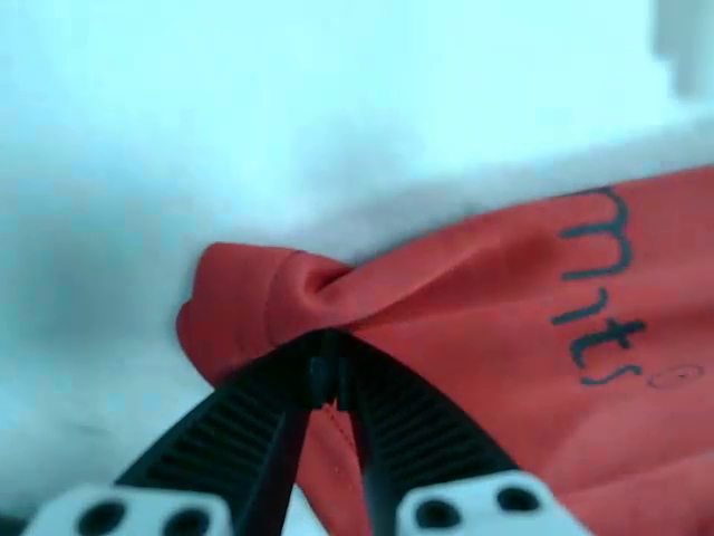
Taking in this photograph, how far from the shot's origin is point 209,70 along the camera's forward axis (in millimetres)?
94

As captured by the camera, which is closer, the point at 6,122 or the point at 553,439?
the point at 6,122

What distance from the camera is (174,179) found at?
0.10m

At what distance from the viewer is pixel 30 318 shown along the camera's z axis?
0.383 feet

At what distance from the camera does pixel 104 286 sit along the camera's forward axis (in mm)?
115

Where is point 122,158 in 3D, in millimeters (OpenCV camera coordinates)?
(-46, -22, 100)

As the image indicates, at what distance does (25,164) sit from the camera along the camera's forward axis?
9.8 cm

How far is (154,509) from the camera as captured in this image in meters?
0.07

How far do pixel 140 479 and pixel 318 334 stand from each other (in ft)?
0.17

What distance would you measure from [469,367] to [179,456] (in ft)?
0.29

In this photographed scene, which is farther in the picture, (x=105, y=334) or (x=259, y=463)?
(x=105, y=334)

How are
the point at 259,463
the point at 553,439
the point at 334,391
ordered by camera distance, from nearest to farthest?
the point at 259,463 < the point at 334,391 < the point at 553,439

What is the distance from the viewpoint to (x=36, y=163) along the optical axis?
0.323 ft

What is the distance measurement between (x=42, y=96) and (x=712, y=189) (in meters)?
0.15

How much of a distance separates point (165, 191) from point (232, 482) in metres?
0.06

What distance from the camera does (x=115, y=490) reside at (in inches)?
3.00

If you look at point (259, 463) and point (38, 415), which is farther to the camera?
point (38, 415)

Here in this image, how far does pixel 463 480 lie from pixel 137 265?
0.08m

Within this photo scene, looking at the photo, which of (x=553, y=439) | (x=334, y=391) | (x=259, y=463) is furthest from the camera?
(x=553, y=439)

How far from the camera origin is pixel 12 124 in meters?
0.09

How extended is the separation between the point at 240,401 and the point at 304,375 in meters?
0.02

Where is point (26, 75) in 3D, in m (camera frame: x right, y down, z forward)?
(-0.059, -0.035, 0.090)

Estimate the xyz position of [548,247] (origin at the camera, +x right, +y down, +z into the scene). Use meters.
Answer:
(0.049, -0.006, 0.129)
